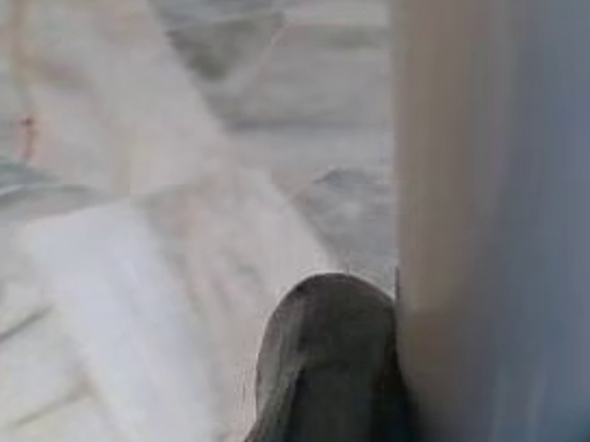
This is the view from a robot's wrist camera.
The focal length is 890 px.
[request] Which one is more distant from the lens: the point at [24, 391] or the point at [528, 196]? Reply in plain English.
[reply] It would be the point at [24, 391].
[request] How much distance separates the camera from the point at [387, 410]? Reply in plain English.
[reply] The camera is 7.3cm from the point at [387, 410].
[request] Any idea how far the point at [534, 438] is from the point at [24, 391]? Reply in plain English.
[reply] That's roughly 86.6cm.
[request] Which is further into the scene, the point at [142, 185] or the point at [408, 421]? Reply in plain English.
[reply] My answer is the point at [142, 185].
[request] So how far away from us is the point at [534, 438] in this picture? Reply in plain English.
[reply] It's about 7.0cm away.
